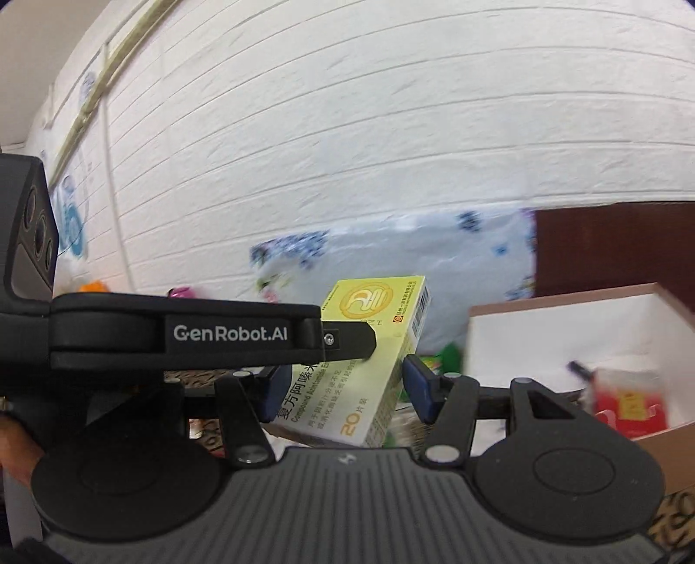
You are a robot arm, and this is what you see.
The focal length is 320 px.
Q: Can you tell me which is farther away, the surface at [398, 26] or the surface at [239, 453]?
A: That's the surface at [398, 26].
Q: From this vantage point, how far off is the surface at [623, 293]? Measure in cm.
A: The camera is 32.4 cm from the surface at [623, 293].
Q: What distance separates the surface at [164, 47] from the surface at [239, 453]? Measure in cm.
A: 91.4 cm or so.
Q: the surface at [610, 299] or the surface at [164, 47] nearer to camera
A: Going with the surface at [610, 299].
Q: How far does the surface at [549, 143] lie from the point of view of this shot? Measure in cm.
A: The depth is 36.0 cm.
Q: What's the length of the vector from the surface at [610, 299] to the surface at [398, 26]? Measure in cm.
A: It's about 50.9 cm.
